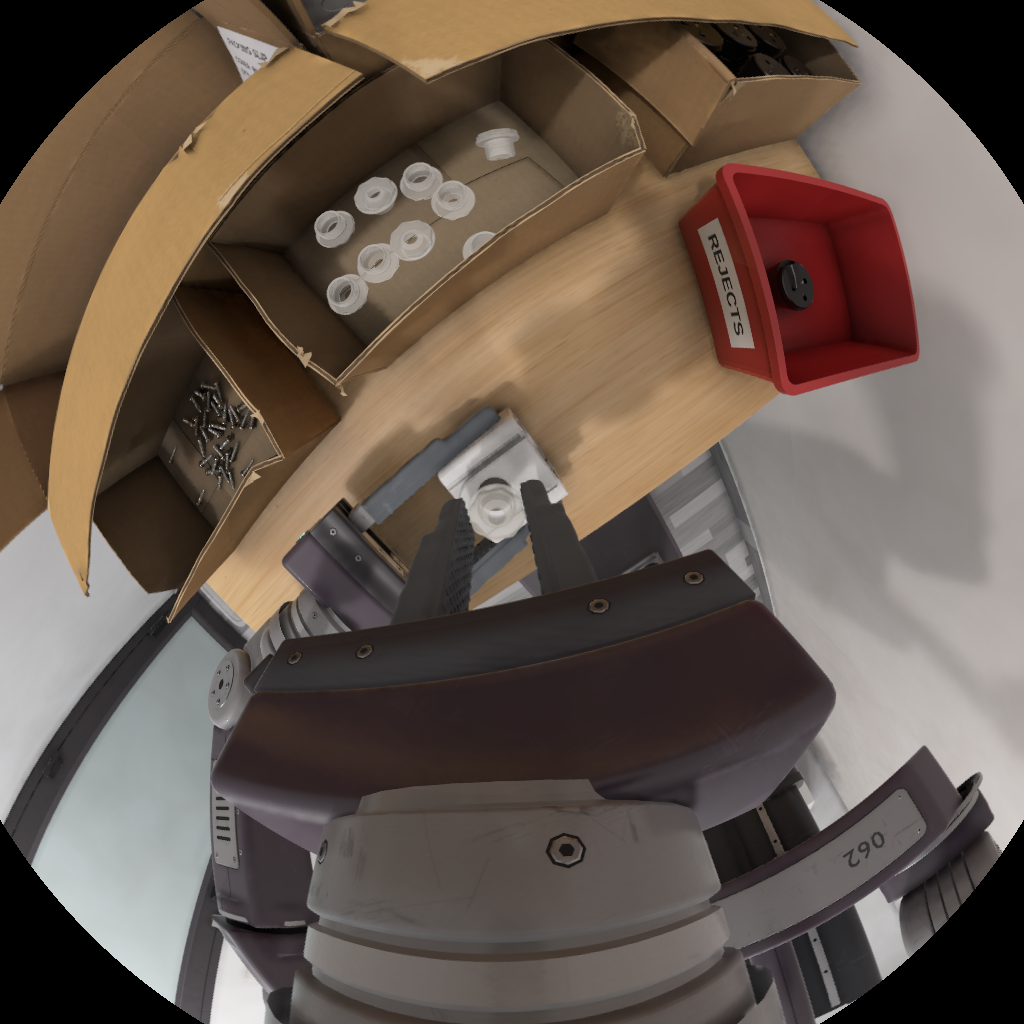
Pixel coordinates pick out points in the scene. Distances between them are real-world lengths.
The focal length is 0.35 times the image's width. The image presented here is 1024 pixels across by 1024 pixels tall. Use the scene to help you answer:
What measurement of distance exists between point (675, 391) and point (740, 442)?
746mm

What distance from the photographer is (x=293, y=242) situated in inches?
7.07

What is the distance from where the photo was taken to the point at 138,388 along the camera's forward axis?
14.9cm

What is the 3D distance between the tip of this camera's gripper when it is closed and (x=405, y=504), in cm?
11.4

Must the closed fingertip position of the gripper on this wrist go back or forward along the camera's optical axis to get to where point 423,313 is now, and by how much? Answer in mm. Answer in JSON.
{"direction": "back", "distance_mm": 19}

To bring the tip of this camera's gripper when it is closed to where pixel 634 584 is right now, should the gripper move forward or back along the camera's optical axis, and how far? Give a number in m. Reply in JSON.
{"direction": "back", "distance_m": 0.115}

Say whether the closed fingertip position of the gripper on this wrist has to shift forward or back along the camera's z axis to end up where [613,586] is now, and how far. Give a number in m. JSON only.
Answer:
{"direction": "back", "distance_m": 0.114}

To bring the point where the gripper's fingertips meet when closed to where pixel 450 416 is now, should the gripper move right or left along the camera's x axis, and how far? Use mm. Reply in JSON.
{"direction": "left", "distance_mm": 36}

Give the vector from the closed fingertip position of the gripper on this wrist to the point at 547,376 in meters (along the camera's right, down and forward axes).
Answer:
(0.033, -0.094, 0.054)

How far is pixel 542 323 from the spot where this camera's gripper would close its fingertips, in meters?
0.138

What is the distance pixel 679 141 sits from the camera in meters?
0.128

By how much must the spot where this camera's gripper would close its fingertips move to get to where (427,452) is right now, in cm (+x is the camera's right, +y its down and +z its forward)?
(-4.1, -3.4, 1.7)

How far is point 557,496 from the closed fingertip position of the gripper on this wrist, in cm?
4.5

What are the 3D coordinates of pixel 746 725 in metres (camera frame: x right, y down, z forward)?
(0.031, 0.028, 0.035)

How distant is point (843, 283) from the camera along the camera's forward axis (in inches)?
7.72

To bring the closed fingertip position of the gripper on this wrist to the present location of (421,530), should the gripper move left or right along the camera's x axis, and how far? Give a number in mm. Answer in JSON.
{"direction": "left", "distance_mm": 64}

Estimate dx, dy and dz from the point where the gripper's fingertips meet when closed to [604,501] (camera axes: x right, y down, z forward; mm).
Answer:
(81, -8, 94)

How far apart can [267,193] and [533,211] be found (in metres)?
0.161

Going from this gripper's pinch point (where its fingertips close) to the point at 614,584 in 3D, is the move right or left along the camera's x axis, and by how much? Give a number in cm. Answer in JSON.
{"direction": "right", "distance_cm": 2.9}

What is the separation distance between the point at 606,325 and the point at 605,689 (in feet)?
0.803
